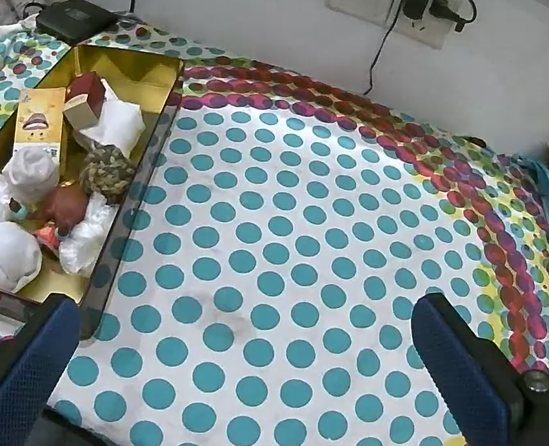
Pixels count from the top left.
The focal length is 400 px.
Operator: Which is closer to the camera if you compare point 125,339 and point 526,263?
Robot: point 125,339
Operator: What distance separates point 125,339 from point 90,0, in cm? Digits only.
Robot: 57.6
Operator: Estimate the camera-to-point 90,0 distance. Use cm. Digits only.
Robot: 55.1
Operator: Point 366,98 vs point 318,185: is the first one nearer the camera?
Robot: no
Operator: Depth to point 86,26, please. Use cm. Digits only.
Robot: 50.5
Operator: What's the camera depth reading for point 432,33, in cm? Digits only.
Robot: 45.4
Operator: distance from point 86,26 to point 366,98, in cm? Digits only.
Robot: 44.3
